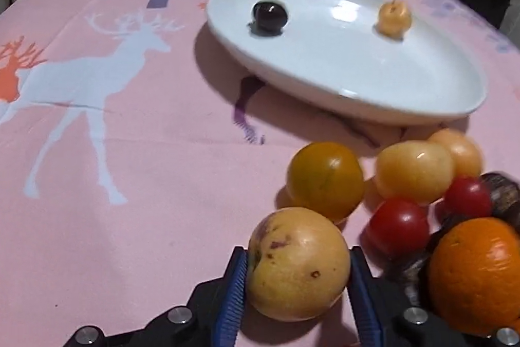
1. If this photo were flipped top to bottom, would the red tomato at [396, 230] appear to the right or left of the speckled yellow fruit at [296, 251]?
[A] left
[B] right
B
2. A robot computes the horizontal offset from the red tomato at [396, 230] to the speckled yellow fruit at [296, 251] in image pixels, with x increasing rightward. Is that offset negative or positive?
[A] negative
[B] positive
A
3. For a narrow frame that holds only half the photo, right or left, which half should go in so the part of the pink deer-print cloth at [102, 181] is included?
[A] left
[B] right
A
